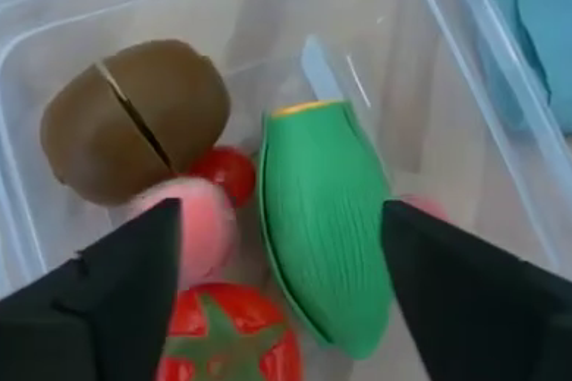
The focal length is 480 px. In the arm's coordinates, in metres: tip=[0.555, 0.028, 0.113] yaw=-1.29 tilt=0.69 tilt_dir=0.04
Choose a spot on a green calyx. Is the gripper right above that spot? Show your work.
Green calyx: at (223, 337)
Going straight down, the gripper lands at: (229, 252)
Offset right in the picture ≈ -0.008 m
Offset up in the picture ≈ -0.028 m
Picture right, in the arm's axes = (cos(yaw), sin(yaw)) = (cos(-1.29), sin(-1.29)) = (0.277, -0.961)
Picture up, in the arm's axes = (-sin(yaw), cos(yaw)) = (0.961, 0.277)
Move = offset right × picture right + offset up × picture up = -0.008 × (0.277, -0.961) + (-0.028) × (0.961, 0.277) = (-0.029, 0.000) m
Goal = tip + move = (0.555, 0.028) + (-0.029, 0.000) = (0.526, 0.028) m
Distance to move = √((-0.029)² + 0.000²) = 0.029 m
Lined up (within 0.02 m)? 0.029 ≥ 0.02, so no
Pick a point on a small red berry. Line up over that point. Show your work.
Small red berry: at (229, 173)
Going straight down, the gripper lands at: (229, 252)
Offset right in the picture ≈ -0.004 m
Offset up in the picture ≈ 0.025 m
Picture right, in the arm's axes = (cos(yaw), sin(yaw)) = (cos(-1.29), sin(-1.29)) = (0.277, -0.961)
Picture up, in the arm's axes = (-sin(yaw), cos(yaw)) = (0.961, 0.277)
Move = offset right × picture right + offset up × picture up = -0.004 × (0.277, -0.961) + 0.025 × (0.961, 0.277) = (0.023, 0.011) m
Goal = tip + move = (0.555, 0.028) + (0.023, 0.011) = (0.578, 0.039) m
Distance to move = √(0.023² + 0.011²) = 0.025 m
Already lined up (within 0.02 m)? 0.025 ≥ 0.02, so no
